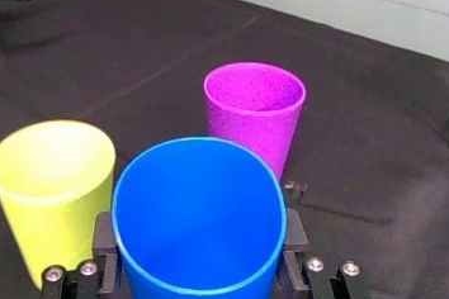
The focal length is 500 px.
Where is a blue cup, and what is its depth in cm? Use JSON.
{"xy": [198, 252], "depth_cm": 20.2}
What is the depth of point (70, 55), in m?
0.539
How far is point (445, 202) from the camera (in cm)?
33.9
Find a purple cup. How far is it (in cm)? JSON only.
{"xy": [253, 114], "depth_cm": 28.9}
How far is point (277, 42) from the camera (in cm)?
56.1
